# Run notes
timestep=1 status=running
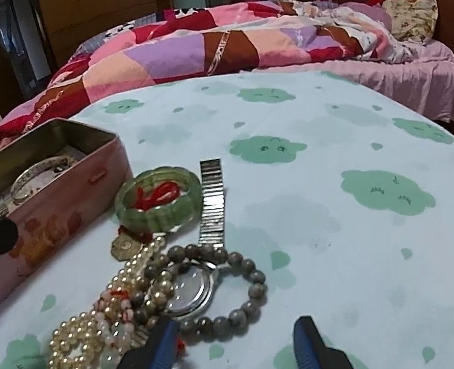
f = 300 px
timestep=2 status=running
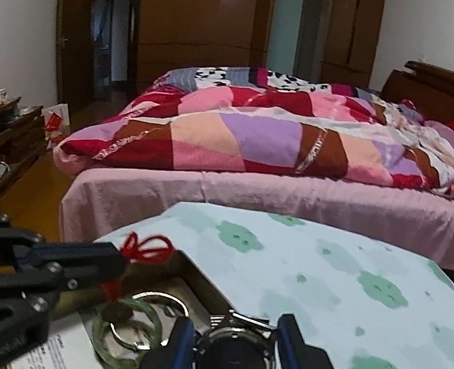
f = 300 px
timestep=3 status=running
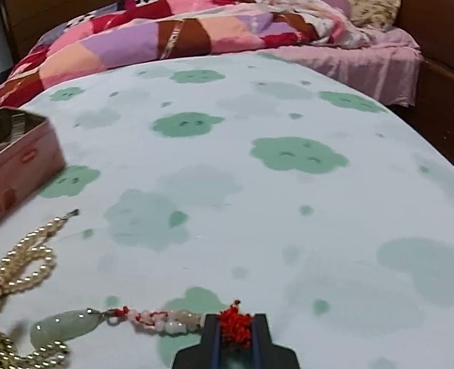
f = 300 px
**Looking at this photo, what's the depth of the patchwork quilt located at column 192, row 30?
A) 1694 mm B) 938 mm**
B

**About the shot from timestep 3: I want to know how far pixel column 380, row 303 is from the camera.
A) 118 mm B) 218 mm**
A

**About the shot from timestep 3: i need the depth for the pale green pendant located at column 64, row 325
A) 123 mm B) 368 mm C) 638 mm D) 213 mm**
A

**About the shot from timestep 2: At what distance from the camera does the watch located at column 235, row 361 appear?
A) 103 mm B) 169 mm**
A

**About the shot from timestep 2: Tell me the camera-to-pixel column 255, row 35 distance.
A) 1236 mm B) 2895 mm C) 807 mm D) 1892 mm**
B

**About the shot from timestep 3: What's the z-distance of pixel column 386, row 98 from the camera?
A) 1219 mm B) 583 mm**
A

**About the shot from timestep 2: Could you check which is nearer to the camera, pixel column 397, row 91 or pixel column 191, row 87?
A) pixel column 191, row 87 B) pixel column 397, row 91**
A

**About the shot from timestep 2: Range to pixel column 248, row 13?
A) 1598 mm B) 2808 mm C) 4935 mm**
B

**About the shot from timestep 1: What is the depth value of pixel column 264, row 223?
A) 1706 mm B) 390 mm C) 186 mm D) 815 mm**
C

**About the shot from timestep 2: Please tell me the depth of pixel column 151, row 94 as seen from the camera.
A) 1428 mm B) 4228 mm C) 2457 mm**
A

